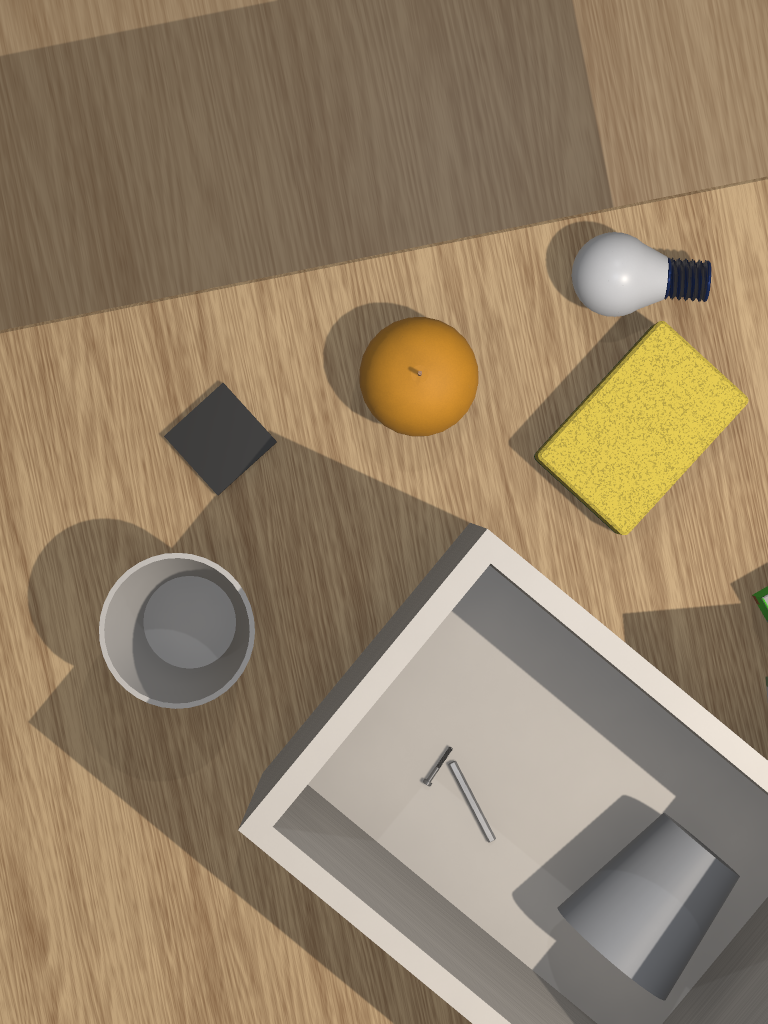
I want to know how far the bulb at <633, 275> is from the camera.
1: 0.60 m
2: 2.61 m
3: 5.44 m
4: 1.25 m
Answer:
4
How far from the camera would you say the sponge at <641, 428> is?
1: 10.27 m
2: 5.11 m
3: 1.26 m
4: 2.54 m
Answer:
3
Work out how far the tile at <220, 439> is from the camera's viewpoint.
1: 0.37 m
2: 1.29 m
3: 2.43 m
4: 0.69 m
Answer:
2
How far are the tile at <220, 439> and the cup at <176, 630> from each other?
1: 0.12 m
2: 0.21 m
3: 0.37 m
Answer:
1
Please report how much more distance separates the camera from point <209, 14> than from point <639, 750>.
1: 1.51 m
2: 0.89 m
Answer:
2
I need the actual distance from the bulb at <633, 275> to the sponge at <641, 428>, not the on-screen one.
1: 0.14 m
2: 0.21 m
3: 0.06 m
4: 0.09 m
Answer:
4
